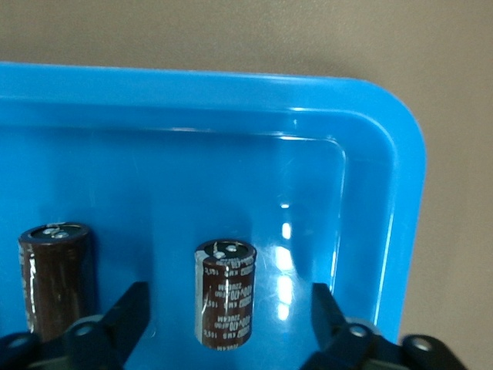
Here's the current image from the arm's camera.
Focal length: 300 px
> What is the distance between the brown capacitor @ (226, 293) and the blue tray @ (232, 85), measured point to point?
90 mm.
> How about the brown capacitor, does it exceed 40 mm across? Reply YES or NO.
NO.
> How long do you think the brown capacitor is?
53 mm.
